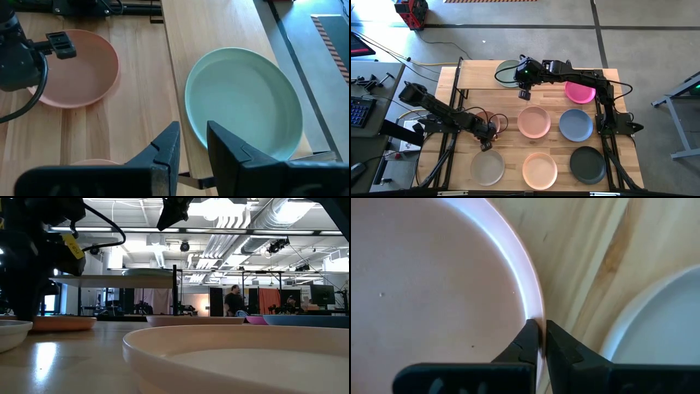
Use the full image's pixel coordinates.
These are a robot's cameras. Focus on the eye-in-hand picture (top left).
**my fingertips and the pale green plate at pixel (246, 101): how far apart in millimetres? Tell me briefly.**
194 mm, roughly.

